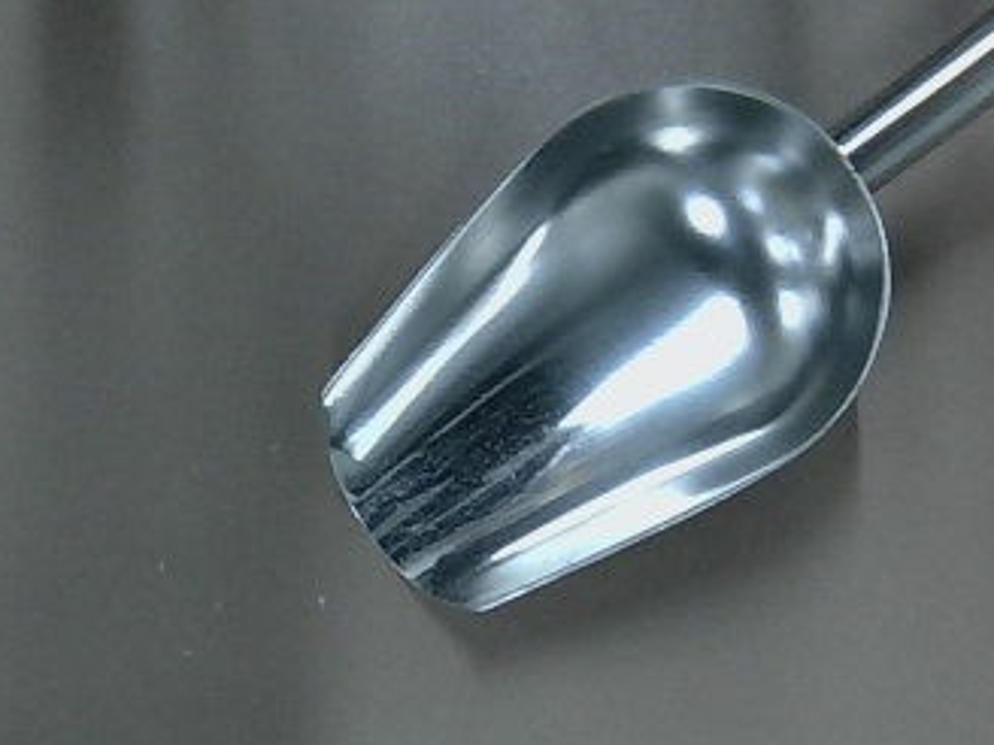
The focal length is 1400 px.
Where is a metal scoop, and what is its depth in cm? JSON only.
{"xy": [616, 340], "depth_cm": 34.0}
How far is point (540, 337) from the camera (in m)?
0.340
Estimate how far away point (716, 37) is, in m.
0.368
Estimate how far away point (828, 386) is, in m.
0.328
